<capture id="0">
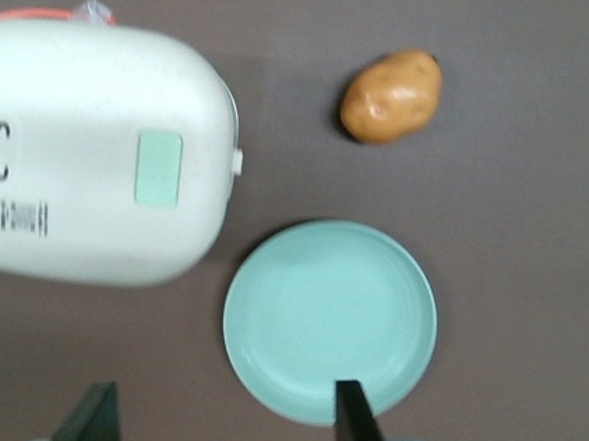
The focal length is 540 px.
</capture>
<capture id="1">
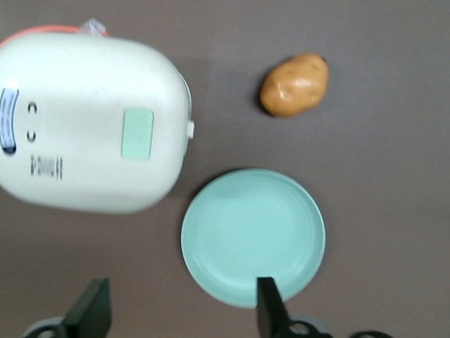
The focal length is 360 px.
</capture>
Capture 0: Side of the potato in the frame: right.
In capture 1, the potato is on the right.
